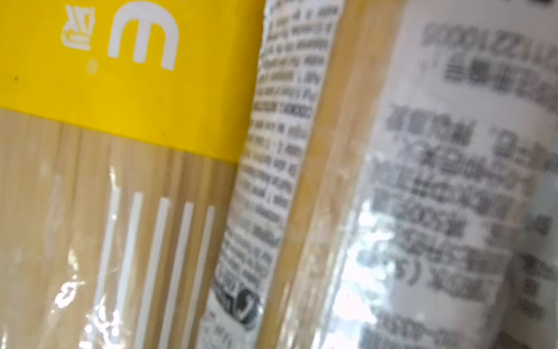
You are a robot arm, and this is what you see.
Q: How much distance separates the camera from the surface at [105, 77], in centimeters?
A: About 9.3 cm.
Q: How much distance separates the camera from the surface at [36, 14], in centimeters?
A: About 9.8 cm.
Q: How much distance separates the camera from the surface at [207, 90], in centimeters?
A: About 9.3 cm.
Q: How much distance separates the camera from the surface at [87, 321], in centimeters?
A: About 9.2 cm.
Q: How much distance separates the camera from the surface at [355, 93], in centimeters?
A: About 6.1 cm.
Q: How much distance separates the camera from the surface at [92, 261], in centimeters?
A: About 9.3 cm.
